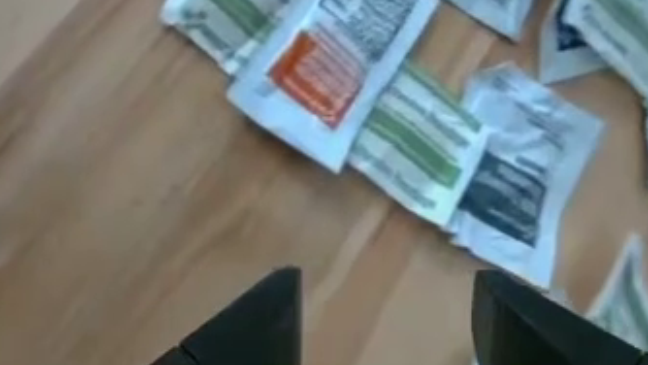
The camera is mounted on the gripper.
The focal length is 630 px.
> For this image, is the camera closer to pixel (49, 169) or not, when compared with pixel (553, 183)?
Yes
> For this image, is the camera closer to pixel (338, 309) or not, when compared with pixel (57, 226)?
No
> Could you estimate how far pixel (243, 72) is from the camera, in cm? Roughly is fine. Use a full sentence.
Seen from the camera, pixel (243, 72) lies at a depth of 15 centimeters.
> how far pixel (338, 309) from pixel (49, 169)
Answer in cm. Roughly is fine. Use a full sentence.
The vector from pixel (338, 309) to pixel (49, 169) has a length of 7 centimeters.
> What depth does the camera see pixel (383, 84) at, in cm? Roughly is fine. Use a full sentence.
Looking through the camera, pixel (383, 84) is about 16 centimeters away.
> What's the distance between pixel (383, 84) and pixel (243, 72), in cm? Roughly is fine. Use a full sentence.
The distance separating pixel (383, 84) and pixel (243, 72) is roughly 4 centimeters.
